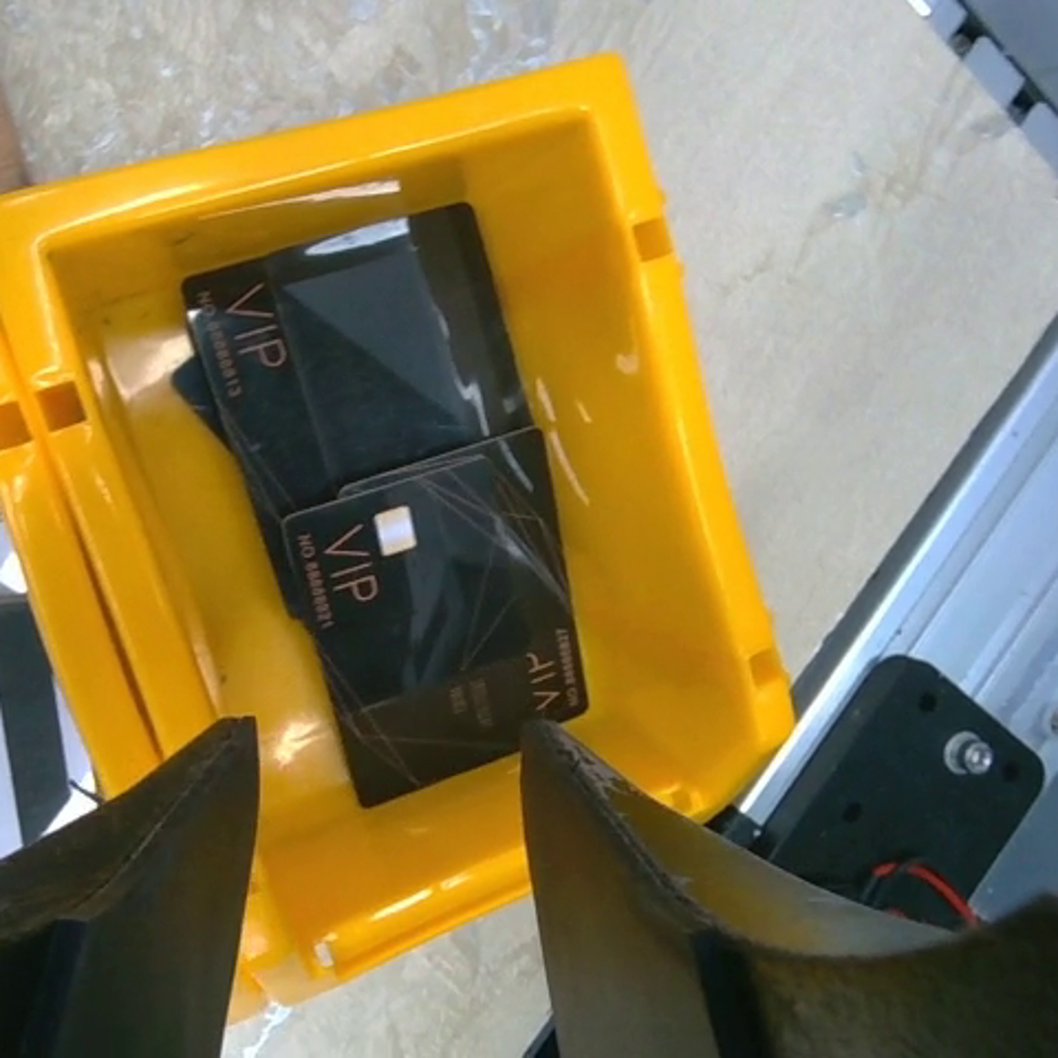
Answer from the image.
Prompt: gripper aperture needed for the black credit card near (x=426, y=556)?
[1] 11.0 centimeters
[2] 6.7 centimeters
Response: 2

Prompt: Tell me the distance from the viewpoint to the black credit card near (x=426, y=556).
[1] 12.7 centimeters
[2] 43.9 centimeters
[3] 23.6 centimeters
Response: 3

